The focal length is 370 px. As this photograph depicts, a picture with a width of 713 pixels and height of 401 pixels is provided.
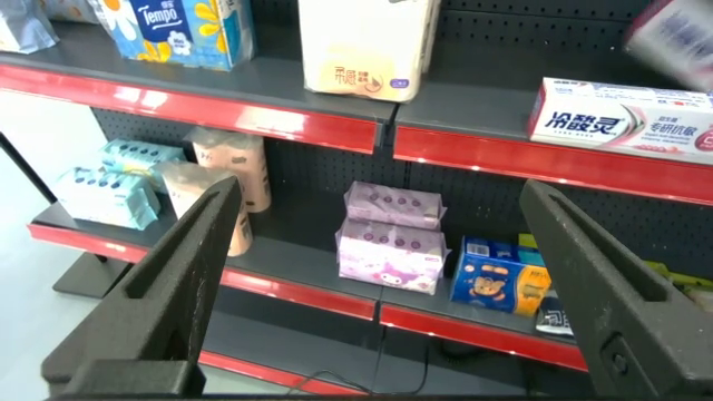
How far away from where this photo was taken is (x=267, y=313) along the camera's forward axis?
3.412ft

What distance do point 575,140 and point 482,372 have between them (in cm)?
75.9

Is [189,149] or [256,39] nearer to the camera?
[256,39]

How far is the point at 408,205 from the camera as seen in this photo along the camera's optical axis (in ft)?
2.482

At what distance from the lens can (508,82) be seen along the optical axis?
524 mm

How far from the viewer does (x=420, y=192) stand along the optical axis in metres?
0.778

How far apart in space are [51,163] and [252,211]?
85.2 centimetres

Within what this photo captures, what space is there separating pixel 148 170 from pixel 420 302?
669mm

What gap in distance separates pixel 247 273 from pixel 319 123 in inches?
16.00

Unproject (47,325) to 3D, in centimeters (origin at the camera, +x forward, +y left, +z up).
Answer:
(114.6, 97.6, -37.8)

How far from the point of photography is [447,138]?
1.420 feet

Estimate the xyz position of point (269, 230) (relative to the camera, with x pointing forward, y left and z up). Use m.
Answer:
(0.833, 0.198, -0.054)

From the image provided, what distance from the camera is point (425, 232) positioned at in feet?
2.346

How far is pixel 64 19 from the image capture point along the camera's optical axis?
68.5 cm

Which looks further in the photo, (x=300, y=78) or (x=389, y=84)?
(x=300, y=78)

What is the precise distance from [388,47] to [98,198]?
2.349ft

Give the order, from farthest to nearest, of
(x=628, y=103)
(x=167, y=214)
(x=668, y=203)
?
(x=167, y=214)
(x=668, y=203)
(x=628, y=103)

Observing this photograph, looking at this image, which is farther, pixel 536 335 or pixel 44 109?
pixel 44 109

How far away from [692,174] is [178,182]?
2.481ft

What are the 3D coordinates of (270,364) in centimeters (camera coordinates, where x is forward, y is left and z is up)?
(94.0, 22.1, -41.1)

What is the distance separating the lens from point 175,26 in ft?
1.676

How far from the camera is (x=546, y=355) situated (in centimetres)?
66.8

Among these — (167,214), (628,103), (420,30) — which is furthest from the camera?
(167,214)
